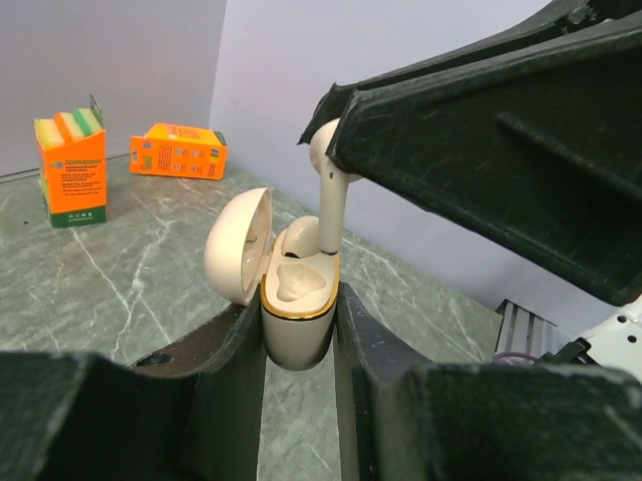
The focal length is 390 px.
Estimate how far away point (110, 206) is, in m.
0.59
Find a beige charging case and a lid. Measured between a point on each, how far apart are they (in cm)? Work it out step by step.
Beige charging case: at (299, 288), depth ≈ 11.5 cm
Lid: at (237, 245), depth ≈ 10.5 cm
Offset in the image plane ≈ 2.1 cm
Depth offset = 11.5 − 10.5 = 1.0 cm
Straight-line distance = √(offset in the image plane² + depth offset²) = √(2.1² + 1.0²) = 2.3 cm
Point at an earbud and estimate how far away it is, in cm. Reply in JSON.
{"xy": [335, 180], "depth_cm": 8.7}
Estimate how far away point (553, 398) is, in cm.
3.3
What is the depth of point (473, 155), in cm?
8.5
